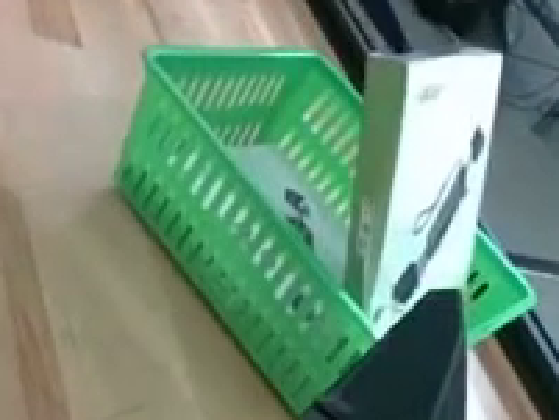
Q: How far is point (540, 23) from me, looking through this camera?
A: 342.5 cm
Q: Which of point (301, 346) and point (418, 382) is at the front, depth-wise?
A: point (418, 382)
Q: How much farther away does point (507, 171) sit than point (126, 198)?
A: 245.2 cm
